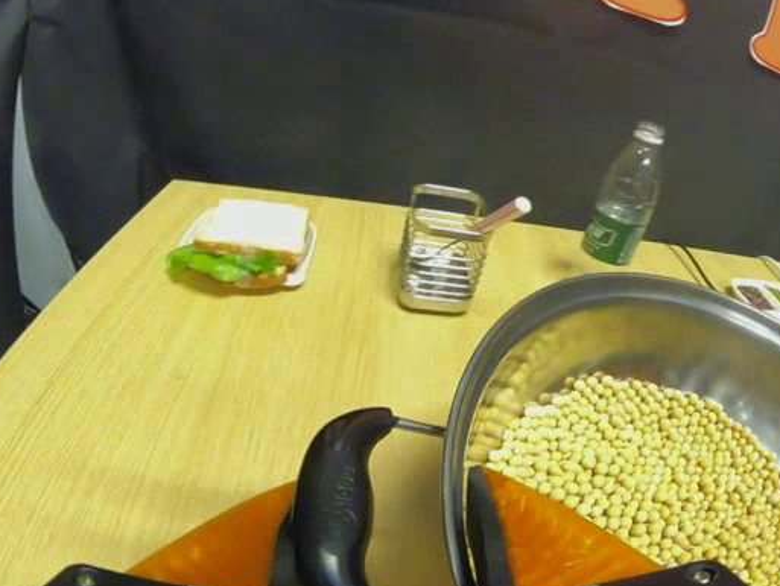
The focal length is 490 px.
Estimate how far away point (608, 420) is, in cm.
21.3
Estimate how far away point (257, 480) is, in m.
0.27
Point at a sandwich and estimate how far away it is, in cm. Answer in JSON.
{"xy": [250, 238], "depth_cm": 45.4}
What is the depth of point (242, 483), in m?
0.27
